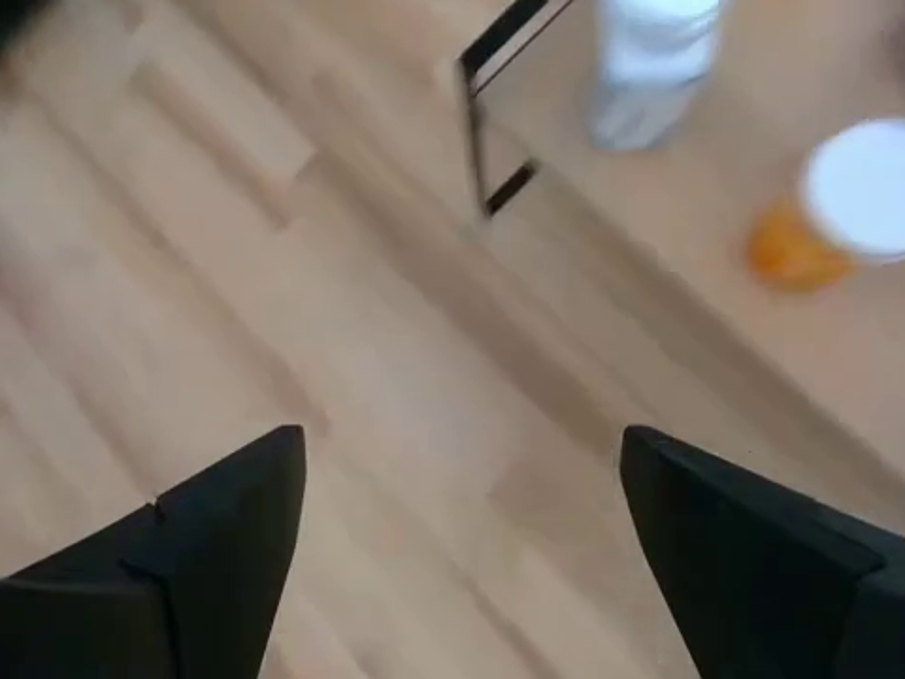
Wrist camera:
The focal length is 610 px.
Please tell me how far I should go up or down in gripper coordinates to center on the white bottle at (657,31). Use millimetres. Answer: It's 83 mm up in the gripper's frame.
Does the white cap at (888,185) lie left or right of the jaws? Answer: Right, no doubt.
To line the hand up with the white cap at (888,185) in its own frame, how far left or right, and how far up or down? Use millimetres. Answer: Move the gripper 144 mm right and 35 mm up.
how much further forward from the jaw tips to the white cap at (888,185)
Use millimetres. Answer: Still 107 mm.
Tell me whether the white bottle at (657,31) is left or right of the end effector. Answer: Looks like right.
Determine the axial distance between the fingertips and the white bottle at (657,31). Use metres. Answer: Around 0.134 m forward.
